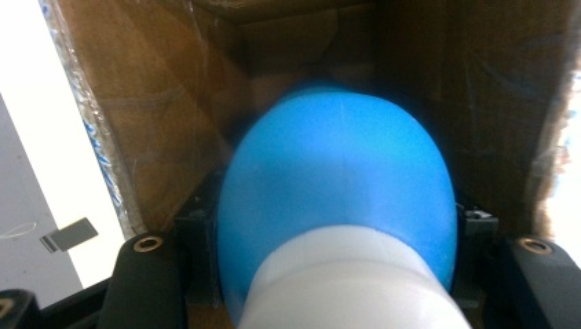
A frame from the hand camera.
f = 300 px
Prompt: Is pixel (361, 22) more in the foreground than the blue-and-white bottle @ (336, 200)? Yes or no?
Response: no

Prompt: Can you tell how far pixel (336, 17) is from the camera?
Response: 20.3 centimetres

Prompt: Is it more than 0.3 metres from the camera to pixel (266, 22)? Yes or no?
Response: no

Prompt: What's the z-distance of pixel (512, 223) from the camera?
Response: 6.7 centimetres

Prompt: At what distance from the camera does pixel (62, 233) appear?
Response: 28.8 centimetres

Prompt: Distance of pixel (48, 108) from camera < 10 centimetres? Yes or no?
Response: no

